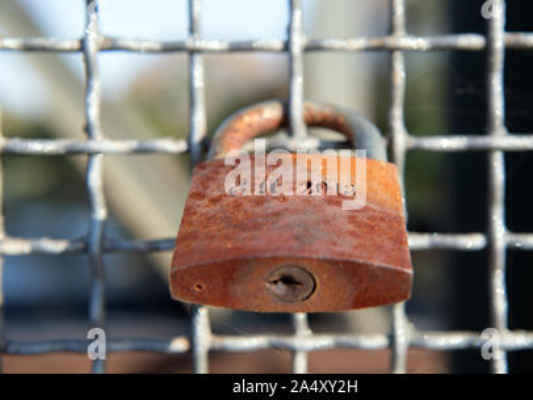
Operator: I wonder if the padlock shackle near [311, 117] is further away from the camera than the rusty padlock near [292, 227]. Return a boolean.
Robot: true
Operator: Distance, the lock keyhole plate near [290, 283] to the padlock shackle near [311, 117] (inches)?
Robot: It's about 1.8 in.
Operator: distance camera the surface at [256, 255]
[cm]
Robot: Close to 12.9 cm.
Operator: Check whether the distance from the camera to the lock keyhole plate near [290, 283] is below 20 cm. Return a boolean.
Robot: true
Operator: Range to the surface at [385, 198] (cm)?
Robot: Approximately 14.2 cm.
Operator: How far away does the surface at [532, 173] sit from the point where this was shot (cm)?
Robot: That's 18.3 cm.
